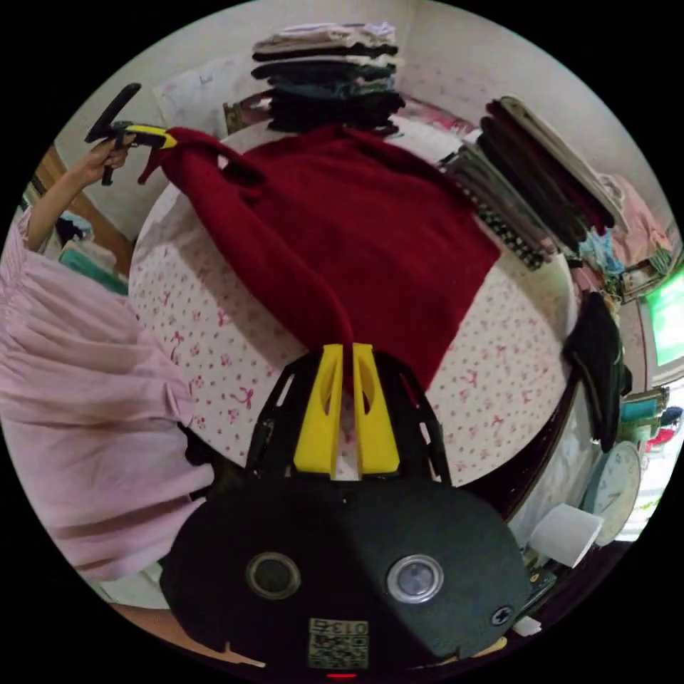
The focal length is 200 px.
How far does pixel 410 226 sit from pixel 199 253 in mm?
370

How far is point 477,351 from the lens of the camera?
0.27 metres

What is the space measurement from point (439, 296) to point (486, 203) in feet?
1.02

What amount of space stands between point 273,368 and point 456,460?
0.28 m

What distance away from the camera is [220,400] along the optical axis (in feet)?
0.75

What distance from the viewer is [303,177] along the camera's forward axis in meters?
0.31

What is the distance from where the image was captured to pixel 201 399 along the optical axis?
0.23 metres

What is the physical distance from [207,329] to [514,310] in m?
0.53

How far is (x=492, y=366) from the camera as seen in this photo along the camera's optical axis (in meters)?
0.27

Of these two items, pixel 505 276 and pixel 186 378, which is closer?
pixel 186 378

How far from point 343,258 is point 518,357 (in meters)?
0.34

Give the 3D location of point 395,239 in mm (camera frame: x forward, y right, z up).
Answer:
(285, 84, 171)

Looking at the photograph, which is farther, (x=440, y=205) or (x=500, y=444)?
(x=440, y=205)

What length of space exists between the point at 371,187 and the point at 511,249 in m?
0.35

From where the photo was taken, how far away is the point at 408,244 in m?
0.28

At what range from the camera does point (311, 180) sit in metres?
0.31

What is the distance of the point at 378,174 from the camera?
0.31 m

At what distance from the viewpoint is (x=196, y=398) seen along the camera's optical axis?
226mm

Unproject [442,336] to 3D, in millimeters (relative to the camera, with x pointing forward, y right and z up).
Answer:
(262, 140, 14)

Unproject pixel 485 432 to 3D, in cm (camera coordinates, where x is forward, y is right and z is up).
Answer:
(24.1, 21.7, -13.1)

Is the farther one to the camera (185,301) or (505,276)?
(505,276)
